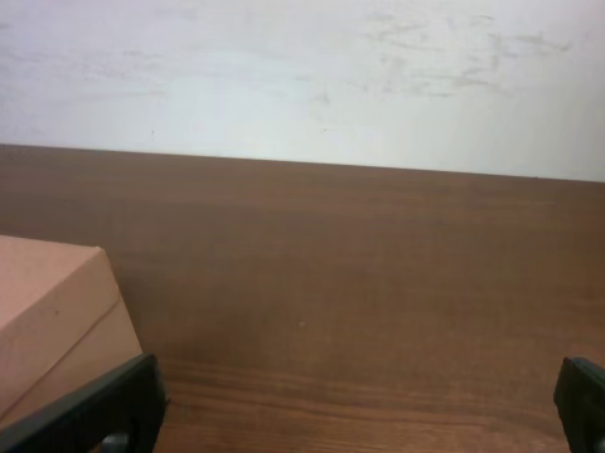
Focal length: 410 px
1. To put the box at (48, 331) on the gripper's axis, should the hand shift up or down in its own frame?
down
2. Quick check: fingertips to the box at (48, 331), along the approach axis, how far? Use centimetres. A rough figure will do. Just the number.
10
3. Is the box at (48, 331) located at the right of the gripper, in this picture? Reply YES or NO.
NO
